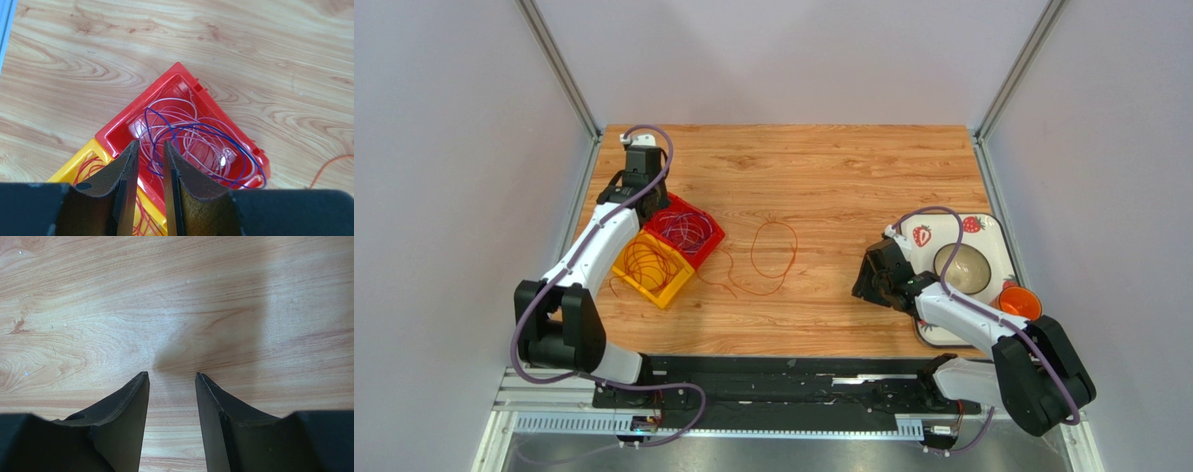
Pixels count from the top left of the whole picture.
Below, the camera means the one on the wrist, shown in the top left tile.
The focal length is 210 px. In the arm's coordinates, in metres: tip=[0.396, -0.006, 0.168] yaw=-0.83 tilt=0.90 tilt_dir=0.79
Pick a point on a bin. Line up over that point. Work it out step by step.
Bin: pixel (109, 134)
Spot straight below the gripper: (157, 136)
Offset right in the picture ≈ -0.049 m
Offset up in the picture ≈ 0.006 m
Picture right, in the arm's axes = (cos(yaw), sin(yaw)) = (cos(-0.83), sin(-0.83)) = (0.675, -0.738)
Picture up, in the arm's axes = (-sin(yaw), cos(yaw)) = (0.738, 0.675)
Move = offset right × picture right + offset up × picture up = -0.049 × (0.675, -0.738) + 0.006 × (0.738, 0.675) = (-0.029, 0.040) m
Goal = tip + move = (0.396, -0.006) + (-0.029, 0.040) = (0.367, 0.034) m
Length of the move = √((-0.029)² + 0.040²) = 0.049 m
Already lined up (within 0.02 m)? 0.049 ≥ 0.02, so no
